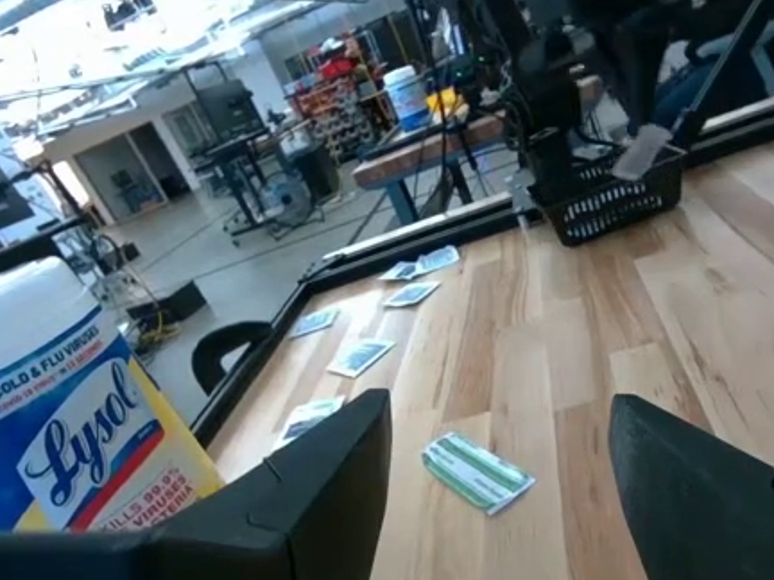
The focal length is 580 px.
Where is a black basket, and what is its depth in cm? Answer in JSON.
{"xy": [601, 203], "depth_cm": 63.7}
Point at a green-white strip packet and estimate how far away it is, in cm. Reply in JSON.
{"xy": [481, 477], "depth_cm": 36.1}
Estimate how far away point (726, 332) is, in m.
0.40
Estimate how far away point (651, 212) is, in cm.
64.4
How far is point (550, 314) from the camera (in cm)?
52.5
